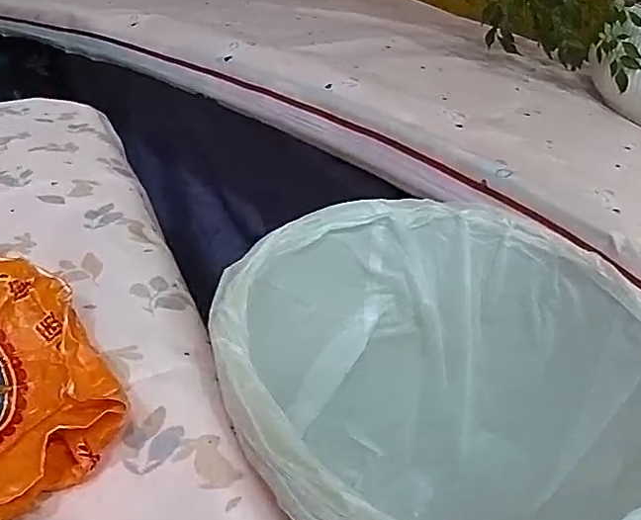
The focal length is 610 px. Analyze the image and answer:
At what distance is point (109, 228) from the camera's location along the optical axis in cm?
30.3

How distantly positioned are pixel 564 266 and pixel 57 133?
13.86 inches

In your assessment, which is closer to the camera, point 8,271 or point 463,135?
point 8,271

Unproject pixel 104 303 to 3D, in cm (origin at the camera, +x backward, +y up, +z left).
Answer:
(-25.3, -1.7, 9.3)

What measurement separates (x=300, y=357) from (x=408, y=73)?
0.329m

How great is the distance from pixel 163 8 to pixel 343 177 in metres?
0.338

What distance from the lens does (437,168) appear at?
0.394 m

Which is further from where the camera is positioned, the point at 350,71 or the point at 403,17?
the point at 403,17

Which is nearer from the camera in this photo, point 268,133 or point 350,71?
point 350,71

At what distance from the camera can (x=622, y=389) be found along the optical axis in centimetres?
32.0

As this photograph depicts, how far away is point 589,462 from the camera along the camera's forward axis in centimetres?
33.7

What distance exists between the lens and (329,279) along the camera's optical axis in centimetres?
33.9

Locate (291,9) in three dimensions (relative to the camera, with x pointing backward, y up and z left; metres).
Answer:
(-0.791, 0.343, 0.023)

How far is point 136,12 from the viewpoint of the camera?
1.974 ft

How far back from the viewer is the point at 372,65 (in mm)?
562

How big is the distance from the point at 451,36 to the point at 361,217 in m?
0.545

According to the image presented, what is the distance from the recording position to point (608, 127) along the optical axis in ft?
1.918

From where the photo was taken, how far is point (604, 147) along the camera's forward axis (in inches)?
20.05

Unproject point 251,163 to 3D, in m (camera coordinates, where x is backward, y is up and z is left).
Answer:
(-0.696, 0.111, 0.075)

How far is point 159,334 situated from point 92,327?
2.9 centimetres

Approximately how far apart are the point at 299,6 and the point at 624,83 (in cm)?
43.8

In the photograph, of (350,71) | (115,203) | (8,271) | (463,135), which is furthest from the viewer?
(350,71)

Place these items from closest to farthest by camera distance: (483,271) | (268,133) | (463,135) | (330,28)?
1. (483,271)
2. (463,135)
3. (268,133)
4. (330,28)
